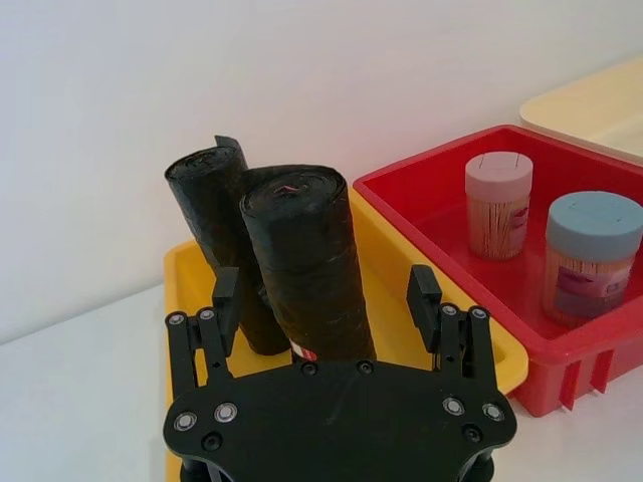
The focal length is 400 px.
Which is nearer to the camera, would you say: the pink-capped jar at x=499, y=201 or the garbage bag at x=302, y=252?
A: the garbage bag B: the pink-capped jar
A: the garbage bag
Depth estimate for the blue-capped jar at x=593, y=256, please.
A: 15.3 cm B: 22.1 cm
B: 22.1 cm
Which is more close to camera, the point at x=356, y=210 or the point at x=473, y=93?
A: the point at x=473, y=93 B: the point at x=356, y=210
B: the point at x=356, y=210
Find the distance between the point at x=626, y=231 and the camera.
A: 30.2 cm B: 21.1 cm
B: 21.1 cm
